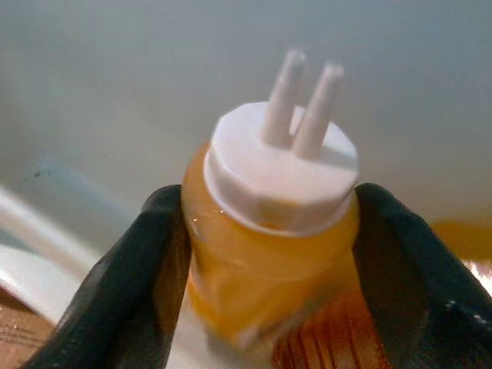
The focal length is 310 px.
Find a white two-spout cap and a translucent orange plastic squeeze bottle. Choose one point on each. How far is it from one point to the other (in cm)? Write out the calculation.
White two-spout cap: pixel (280, 168), depth ≈ 6.5 cm
Translucent orange plastic squeeze bottle: pixel (270, 209), depth ≈ 6.4 cm
Difference across the image ≈ 0.9 cm
Depth difference = 6.5 − 6.4 = 0.1 cm
Straight-line distance = √(difference across the image² + depth difference²) = √(0.9² + 0.1²) = 0.9 cm
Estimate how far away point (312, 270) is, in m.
0.069
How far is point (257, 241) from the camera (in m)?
0.067
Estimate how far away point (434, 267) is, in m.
0.062
